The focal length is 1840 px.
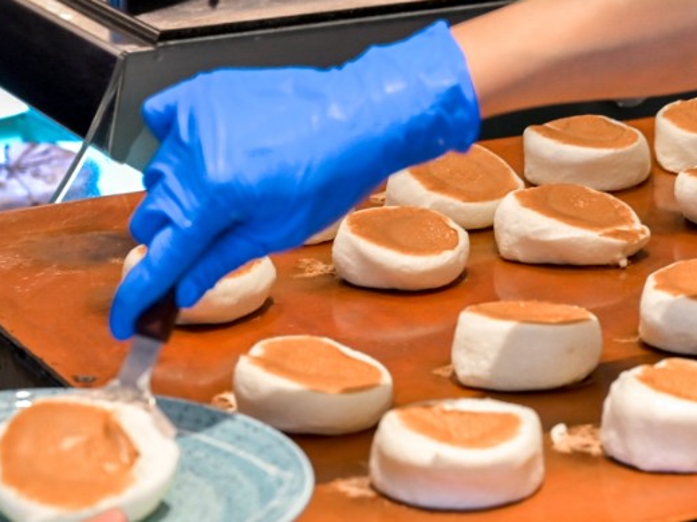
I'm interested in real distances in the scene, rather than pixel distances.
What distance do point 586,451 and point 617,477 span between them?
0.06m

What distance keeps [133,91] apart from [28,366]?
579 millimetres

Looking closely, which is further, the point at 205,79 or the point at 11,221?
the point at 11,221

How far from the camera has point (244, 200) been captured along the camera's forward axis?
5.25 ft

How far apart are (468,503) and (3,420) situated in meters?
0.36

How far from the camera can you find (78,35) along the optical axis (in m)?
2.34

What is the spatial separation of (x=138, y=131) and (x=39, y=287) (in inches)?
15.3

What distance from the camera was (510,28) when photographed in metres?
1.66

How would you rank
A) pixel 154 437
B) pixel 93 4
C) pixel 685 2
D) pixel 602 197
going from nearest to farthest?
pixel 154 437
pixel 685 2
pixel 602 197
pixel 93 4

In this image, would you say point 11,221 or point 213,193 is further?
point 11,221

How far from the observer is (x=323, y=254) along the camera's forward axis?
80.7 inches

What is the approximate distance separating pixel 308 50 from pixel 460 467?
107 cm

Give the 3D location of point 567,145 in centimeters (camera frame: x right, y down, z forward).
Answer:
(26, -14, 217)

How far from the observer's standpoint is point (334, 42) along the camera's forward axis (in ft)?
7.80

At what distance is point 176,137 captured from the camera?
1656 millimetres

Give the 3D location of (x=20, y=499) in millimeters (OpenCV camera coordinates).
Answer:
(-224, 165, 1284)

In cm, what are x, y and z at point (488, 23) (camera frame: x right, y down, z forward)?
(13, -22, 167)

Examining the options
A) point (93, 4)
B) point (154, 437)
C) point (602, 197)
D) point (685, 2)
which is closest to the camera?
point (154, 437)

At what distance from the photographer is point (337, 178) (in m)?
1.63

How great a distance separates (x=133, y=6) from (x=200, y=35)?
14cm

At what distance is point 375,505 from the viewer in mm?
1451

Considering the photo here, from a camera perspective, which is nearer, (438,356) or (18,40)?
(438,356)

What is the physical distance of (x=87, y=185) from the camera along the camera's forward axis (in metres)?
2.25
